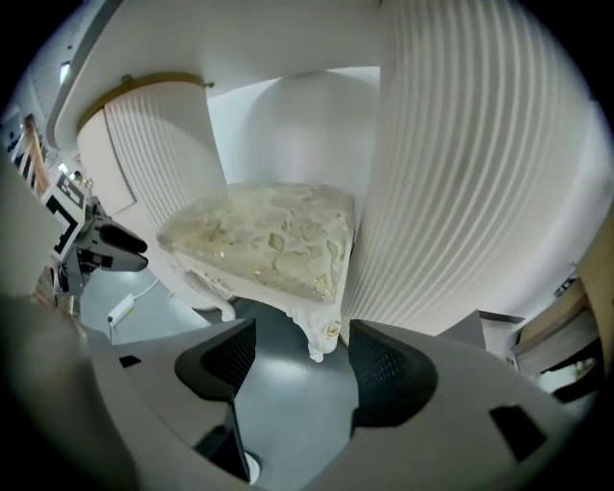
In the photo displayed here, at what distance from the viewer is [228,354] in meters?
0.059

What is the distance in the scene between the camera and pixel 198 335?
5.6 centimetres

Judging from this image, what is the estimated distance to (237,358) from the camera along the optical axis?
0.218 ft

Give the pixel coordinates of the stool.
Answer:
(263, 241)

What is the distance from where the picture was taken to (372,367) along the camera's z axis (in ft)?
0.195

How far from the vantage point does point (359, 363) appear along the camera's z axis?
7.3cm

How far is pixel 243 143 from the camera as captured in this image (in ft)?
1.335
